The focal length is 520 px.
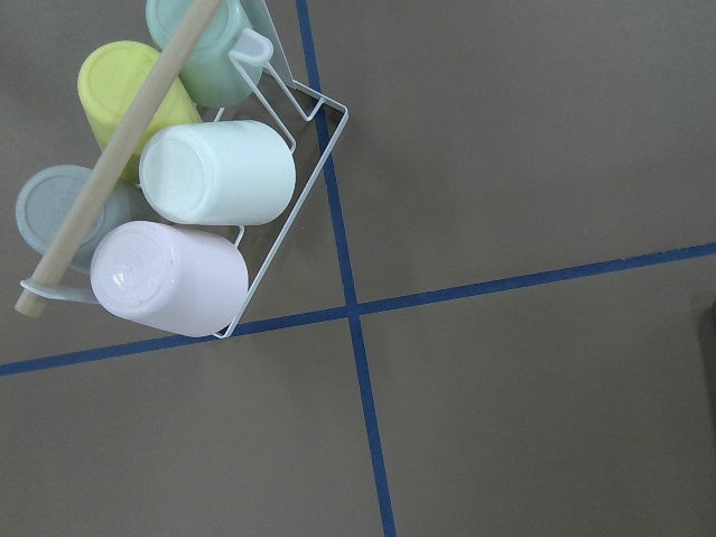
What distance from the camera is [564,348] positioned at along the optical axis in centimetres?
43.7

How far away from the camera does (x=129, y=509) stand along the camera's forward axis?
443 millimetres

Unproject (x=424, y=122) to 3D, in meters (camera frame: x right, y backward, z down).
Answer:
(0.059, -0.465, -0.130)

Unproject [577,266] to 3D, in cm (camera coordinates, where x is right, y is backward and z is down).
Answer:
(18.7, -44.4, -0.2)

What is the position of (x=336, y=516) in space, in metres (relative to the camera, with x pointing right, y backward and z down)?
(-0.018, -0.433, 0.207)

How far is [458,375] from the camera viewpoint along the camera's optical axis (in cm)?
44.0

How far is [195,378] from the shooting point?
452mm

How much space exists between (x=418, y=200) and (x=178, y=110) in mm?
214

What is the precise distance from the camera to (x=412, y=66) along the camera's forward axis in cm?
47.0

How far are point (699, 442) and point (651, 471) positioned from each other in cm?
4.6

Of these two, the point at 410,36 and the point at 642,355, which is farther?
the point at 410,36

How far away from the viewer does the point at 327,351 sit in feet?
1.470

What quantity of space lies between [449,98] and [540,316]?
0.680ft

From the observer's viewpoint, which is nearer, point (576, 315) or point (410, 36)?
point (576, 315)

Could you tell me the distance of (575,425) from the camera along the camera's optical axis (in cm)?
43.0

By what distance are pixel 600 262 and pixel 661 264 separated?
5.1 centimetres

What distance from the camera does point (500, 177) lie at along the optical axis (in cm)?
45.6

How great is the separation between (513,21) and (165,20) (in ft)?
1.004

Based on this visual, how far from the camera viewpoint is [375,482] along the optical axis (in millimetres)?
434

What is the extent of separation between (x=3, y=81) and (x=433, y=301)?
1.480 feet
